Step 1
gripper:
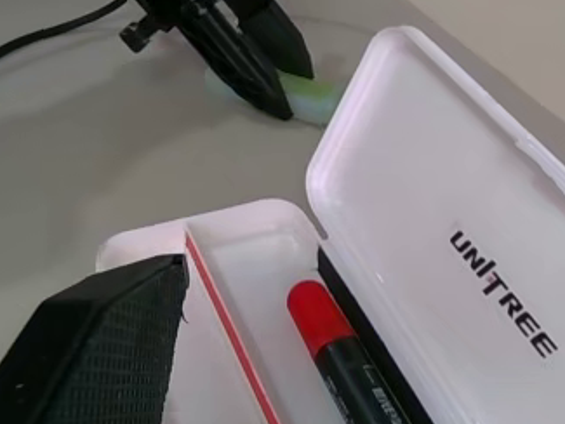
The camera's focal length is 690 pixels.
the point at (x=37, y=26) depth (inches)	16
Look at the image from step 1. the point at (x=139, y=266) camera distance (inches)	4
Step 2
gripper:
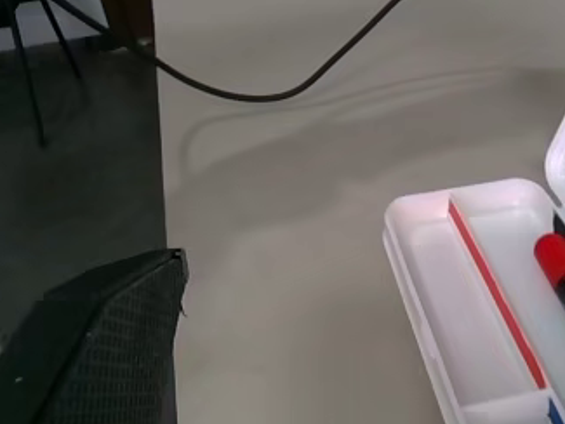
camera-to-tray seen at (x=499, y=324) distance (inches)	12
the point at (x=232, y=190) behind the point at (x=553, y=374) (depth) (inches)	6
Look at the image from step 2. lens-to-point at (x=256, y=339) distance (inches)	12
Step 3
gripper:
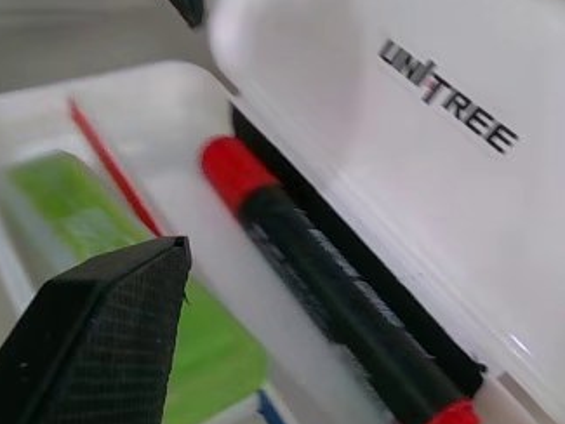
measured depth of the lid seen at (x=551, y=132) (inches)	6
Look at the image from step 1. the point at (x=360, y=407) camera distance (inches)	9
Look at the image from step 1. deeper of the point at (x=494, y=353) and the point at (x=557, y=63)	point at (x=557, y=63)
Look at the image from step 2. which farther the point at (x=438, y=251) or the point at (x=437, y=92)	point at (x=437, y=92)
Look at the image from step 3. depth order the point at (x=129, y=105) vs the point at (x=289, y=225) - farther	point at (x=129, y=105)
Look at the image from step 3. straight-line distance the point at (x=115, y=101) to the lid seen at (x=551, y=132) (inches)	6
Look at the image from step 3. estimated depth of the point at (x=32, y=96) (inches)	9
